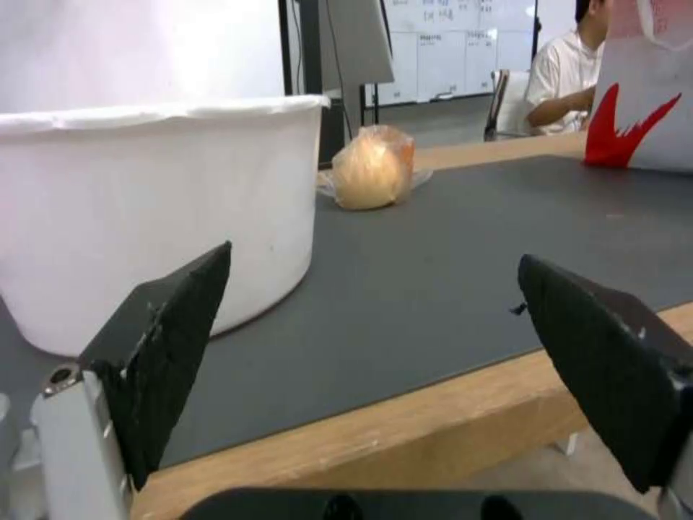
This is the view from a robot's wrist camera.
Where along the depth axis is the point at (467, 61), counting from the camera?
It's about 301.7 cm away.
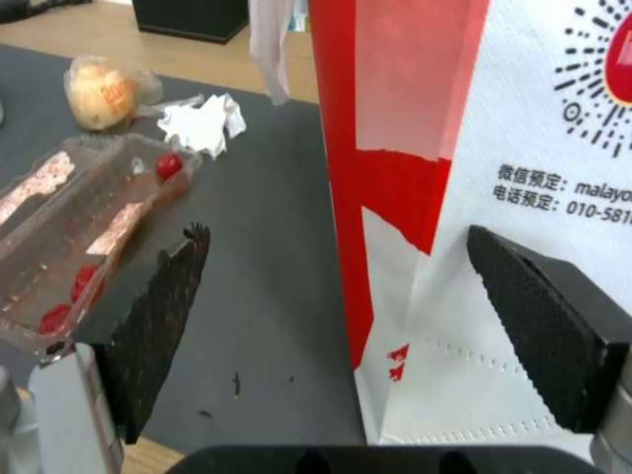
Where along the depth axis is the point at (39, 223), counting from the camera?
It's about 30.3 cm away.
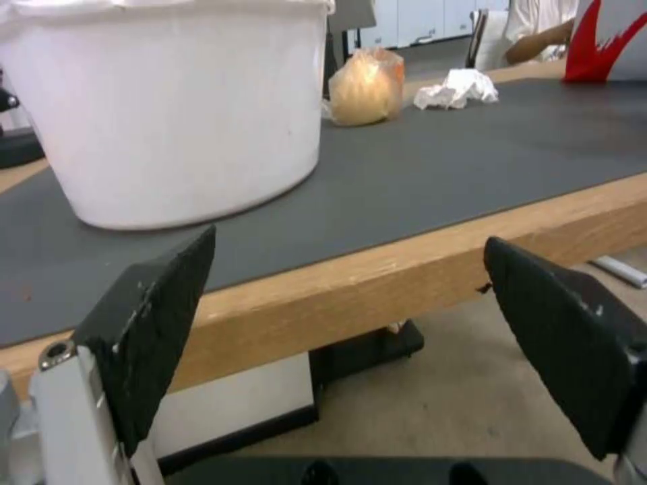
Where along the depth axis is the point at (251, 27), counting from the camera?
It's about 17.1 cm away.
